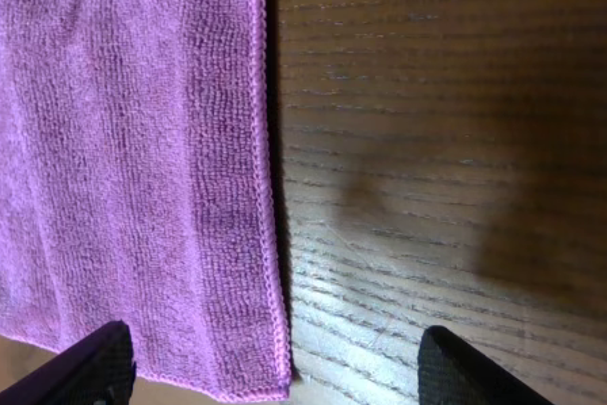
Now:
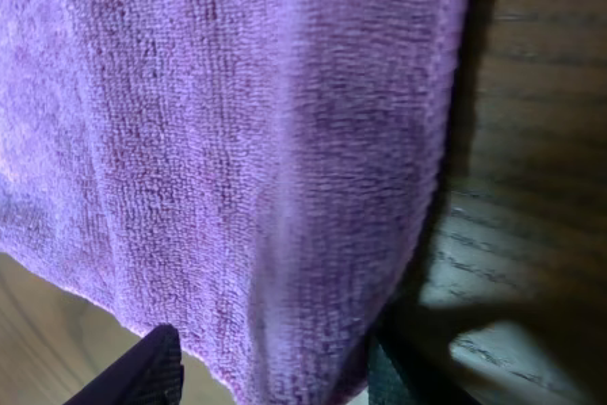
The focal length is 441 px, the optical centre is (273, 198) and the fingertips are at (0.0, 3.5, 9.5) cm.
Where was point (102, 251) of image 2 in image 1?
[49, 303]
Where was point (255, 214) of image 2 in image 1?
[166, 267]
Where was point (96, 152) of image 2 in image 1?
[44, 231]
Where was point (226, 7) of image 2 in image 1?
[132, 140]
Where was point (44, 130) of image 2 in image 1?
out of view
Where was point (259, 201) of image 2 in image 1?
[168, 258]
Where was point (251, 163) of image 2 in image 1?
[157, 236]
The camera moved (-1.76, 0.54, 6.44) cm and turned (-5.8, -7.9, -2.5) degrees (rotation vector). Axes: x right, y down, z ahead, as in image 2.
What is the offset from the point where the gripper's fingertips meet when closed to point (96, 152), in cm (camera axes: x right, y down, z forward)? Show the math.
In image 1: (44, 231)
Lens distortion: small
Without the rotation = (44, 231) rotated by (5.8, 7.9, 2.5) degrees = (117, 177)
Disparity in y = 177 − 152 = 25 px
Pixels from centre = 177 − 198 = -21 px
Depth = (focal length × move down − pixels from centre × move ahead) / disparity = (441 × 0.54 − (-21) × 6.44) / 25 = (238.14 − (-135.24)) / 25 = 373.38 / 25 = 14.9 cm
Right of the camera = (x − centre x) × depth / focal length = (96 − 273) × 14.9 / 441 = -6.0 cm
Down from the camera = (y − centre y) × depth / focal length = (152 − 198) × 14.9 / 441 = -1.6 cm
From the fingertips = (right, down, depth) − fingertips = (-6.0, -1.6, 14.9) − (0.0, 3.5, 9.5) = (-6.0, -5.1, 5.4) cm
Between the fingers? no
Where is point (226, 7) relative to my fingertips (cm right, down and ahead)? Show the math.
In image 1: (132, 140)
Lens distortion: small
Without the rotation = (132, 140) rotated by (5.8, 7.9, 2.5) degrees = (198, 92)
Disparity in y = 92 − 7 = 85 px
Pixels from centre = 92 − 198 = -106 px
Depth = (focal length × move down − pixels from centre × move ahead) / disparity = (441 × 0.54 − (-106) × 6.44) / 85 = (238.14 − (-682.64)) / 85 = 920.78 / 85 = 10.8 cm
Right of the camera = (x − centre x) × depth / focal length = (226 − 273) × 10.8 / 441 = -1.2 cm
Down from the camera = (y − centre y) × depth / focal length = (7 − 198) × 10.8 / 441 = -4.7 cm
From the fingertips = (right, down, depth) − fingertips = (-1.2, -4.7, 10.8) − (0.0, 3.5, 9.5) = (-1.2, -8.2, 1.3) cm
Between the fingers? no
